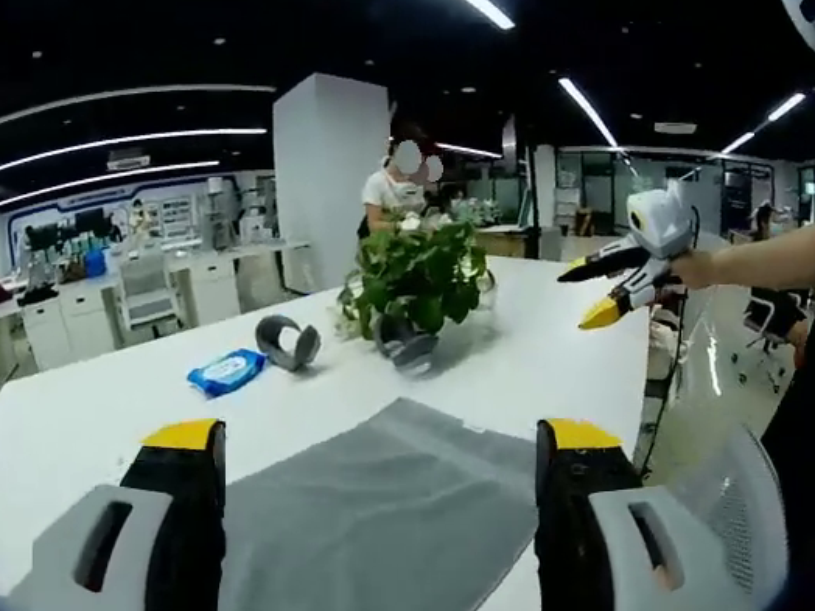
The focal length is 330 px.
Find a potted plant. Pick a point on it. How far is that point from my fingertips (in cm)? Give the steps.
Where the fingertips would meet: pixel (388, 400), depth ≈ 12.4 cm
Potted plant: pixel (425, 280), depth ≈ 71.8 cm
Forward = object depth - fingertip depth = 71.8 - 12.4 = 59.4 cm
Right of the fingertips ≈ 7.0 cm
Down from the fingertips ≈ -3.6 cm
Total distance = √(forward² + right² + down²) = √(59.4² + 7.0² + (-3.6)²) = 59.9 cm
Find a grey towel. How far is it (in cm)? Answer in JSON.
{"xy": [377, 537], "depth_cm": 28.7}
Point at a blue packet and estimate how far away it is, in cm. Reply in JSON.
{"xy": [216, 378], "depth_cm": 60.9}
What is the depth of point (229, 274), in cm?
260.1
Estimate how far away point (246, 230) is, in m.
3.514
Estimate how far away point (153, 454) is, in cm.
6.9
